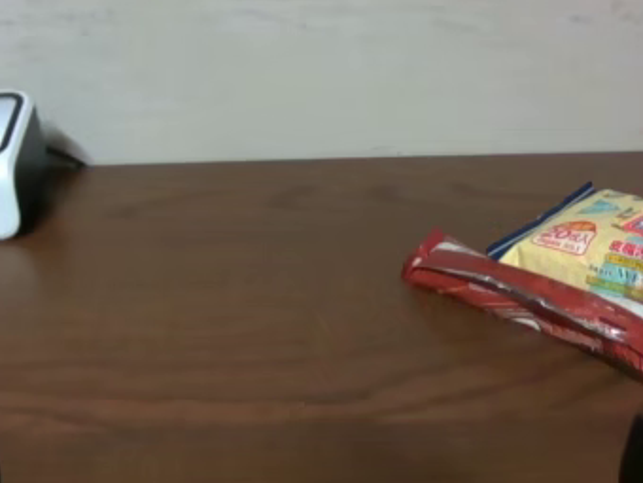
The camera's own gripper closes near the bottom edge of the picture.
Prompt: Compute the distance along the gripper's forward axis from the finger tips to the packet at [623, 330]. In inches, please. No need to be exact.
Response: 8

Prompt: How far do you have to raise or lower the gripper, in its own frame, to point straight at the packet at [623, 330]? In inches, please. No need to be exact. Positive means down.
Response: 4

